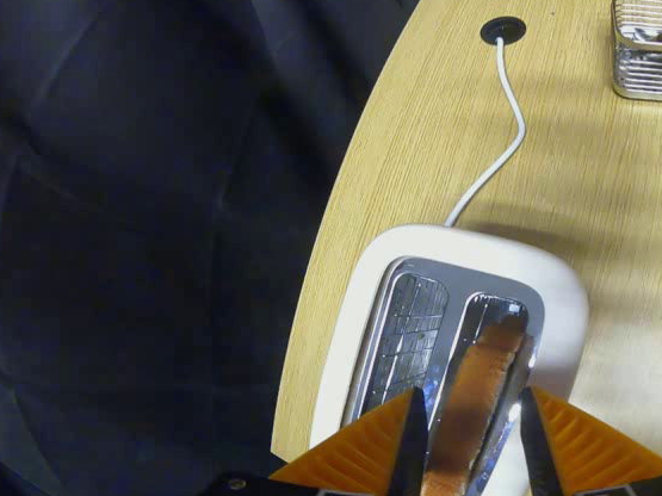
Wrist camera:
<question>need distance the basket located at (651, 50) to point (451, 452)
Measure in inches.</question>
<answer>12.9</answer>
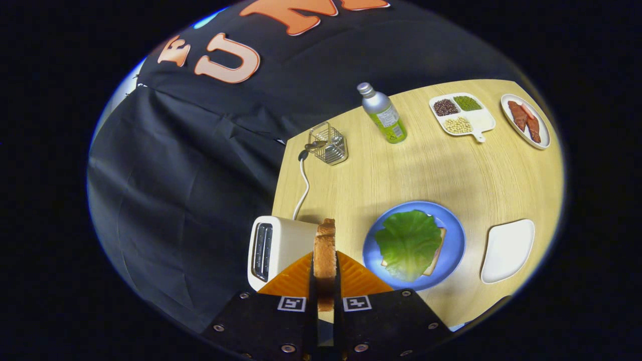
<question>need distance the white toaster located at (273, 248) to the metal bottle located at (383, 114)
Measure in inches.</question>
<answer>14.5</answer>
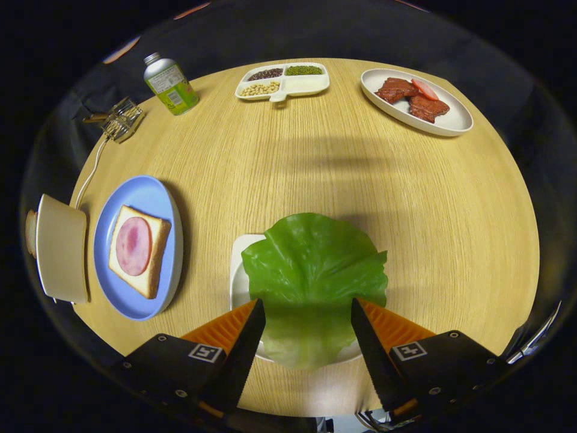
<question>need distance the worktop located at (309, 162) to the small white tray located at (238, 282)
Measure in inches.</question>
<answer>6.4</answer>
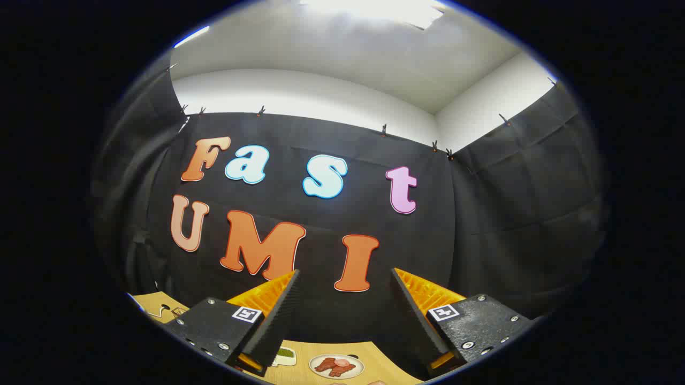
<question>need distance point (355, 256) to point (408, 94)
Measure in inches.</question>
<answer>87.6</answer>
